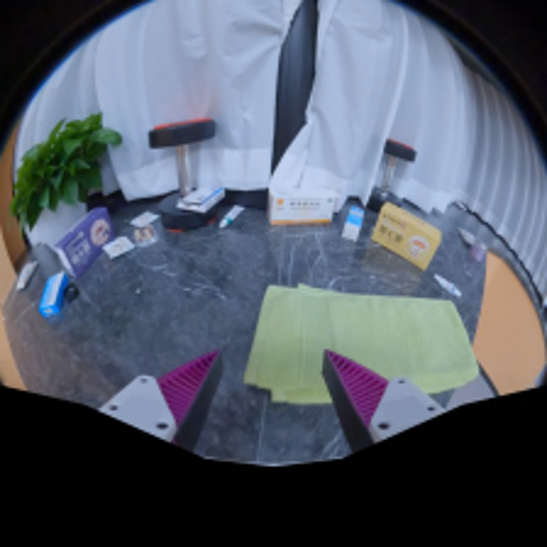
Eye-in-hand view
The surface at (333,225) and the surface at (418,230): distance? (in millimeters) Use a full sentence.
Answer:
The surface at (418,230) lies at a distance from the surface at (333,225) of about 229 millimeters.
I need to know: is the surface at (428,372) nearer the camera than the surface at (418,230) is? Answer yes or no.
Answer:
yes
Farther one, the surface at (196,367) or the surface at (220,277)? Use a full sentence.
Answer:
Measured from the camera, the farther of the surface at (196,367) and the surface at (220,277) is the surface at (220,277).
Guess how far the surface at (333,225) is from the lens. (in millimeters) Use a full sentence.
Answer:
The surface at (333,225) sits 547 millimeters from the camera.
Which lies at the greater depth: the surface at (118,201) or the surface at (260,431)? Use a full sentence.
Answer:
Of the pair the surface at (118,201) and the surface at (260,431), the one farther out is the surface at (118,201).
